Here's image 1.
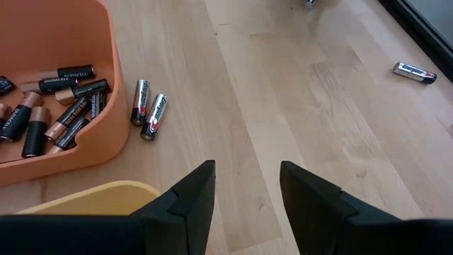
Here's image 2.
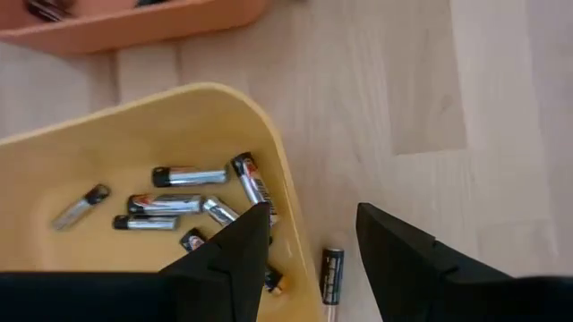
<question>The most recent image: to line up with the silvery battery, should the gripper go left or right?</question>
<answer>Left.</answer>
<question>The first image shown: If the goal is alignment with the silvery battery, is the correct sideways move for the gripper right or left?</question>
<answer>Left.</answer>
